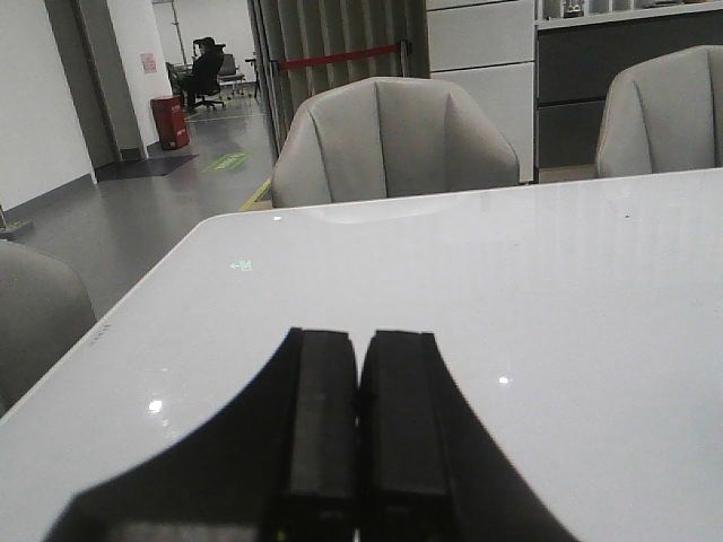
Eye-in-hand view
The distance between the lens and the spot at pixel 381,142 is 120.0cm.
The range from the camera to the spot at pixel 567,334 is 47.6cm.
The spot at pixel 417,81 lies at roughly 118.9cm from the camera.
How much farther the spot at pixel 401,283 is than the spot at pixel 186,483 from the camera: 54.4cm.
